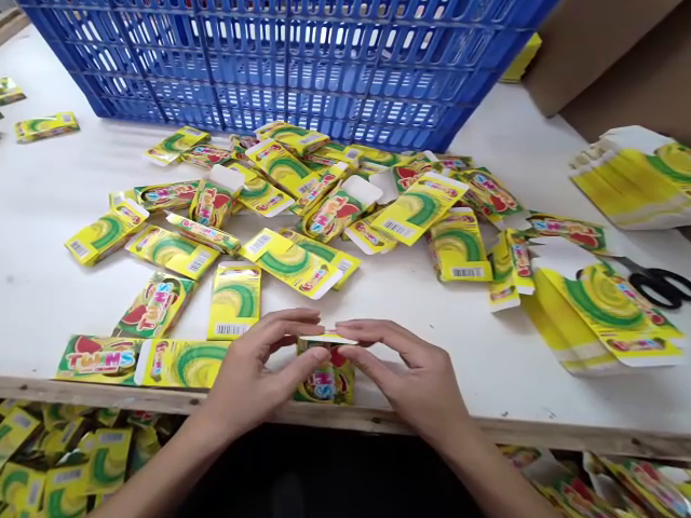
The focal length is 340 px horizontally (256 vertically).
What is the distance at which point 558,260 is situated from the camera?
1.503 ft

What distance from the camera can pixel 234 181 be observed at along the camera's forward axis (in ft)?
1.329

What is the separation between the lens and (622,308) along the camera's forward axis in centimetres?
42.5

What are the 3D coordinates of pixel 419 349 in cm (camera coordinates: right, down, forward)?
(5.5, 9.5, 33.6)

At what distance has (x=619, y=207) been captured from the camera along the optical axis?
0.564 metres

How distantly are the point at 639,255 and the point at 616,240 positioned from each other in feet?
0.103

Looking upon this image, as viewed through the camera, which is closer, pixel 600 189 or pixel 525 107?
pixel 600 189

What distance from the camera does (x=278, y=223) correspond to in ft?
1.616

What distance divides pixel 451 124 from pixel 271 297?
0.418 meters

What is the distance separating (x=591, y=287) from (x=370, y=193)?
0.820 ft

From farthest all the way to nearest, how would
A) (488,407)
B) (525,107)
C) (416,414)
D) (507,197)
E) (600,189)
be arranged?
1. (525,107)
2. (600,189)
3. (507,197)
4. (488,407)
5. (416,414)

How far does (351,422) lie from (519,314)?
25.0 cm

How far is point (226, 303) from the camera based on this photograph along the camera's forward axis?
0.396 m

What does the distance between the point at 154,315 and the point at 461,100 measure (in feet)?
1.747

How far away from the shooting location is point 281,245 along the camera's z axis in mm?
418

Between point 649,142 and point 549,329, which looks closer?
point 549,329

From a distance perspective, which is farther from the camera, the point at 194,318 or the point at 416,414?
the point at 194,318

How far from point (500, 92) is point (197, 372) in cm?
83.9

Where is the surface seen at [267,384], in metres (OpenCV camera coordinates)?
(-0.066, 0.131, 0.300)

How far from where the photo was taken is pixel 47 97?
0.531m

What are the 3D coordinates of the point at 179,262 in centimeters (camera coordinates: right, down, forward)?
(-20.8, 1.0, 40.9)

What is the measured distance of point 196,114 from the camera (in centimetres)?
51.6

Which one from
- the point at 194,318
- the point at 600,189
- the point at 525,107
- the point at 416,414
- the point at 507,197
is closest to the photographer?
the point at 416,414
